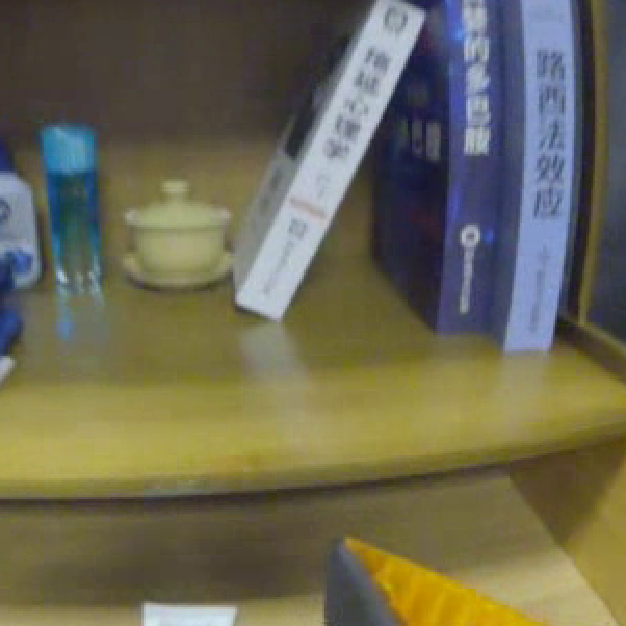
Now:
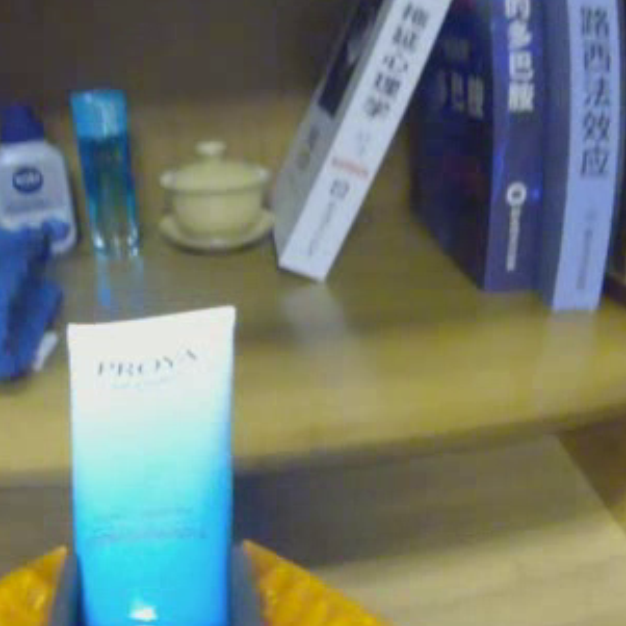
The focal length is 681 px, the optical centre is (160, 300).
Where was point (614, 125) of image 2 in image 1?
[567, 168]
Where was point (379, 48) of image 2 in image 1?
[341, 92]
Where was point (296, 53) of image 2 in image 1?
[264, 98]
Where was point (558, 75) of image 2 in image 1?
[514, 119]
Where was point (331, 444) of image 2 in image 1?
[275, 468]
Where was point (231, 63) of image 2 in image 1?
[201, 105]
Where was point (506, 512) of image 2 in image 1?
[455, 548]
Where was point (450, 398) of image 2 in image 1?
[396, 428]
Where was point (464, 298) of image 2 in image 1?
[418, 338]
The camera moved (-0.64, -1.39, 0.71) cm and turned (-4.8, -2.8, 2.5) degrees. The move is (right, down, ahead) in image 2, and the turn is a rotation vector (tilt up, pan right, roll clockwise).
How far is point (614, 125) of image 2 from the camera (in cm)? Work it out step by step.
In image 1: (567, 168)
Lens distortion: too large to triangulate
Depth by eye: about 30.6 cm
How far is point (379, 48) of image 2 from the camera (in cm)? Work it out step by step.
In image 1: (341, 92)
Lens distortion: too large to triangulate
Depth by eye: about 36.9 cm
